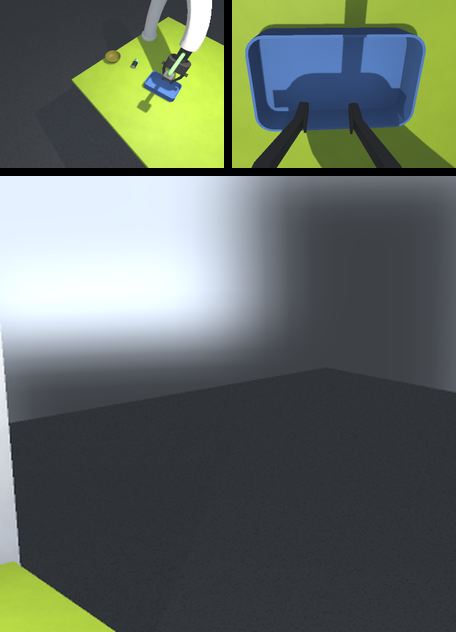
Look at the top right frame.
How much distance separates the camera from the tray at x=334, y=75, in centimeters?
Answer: Close to 20.6cm.
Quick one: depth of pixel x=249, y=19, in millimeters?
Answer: The camera is 172mm from pixel x=249, y=19.
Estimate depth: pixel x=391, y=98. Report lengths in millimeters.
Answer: The depth is 229mm.
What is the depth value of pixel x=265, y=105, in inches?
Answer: The depth is 8.0in.
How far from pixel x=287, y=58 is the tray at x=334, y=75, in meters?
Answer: 0.051m
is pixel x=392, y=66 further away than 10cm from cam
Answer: yes
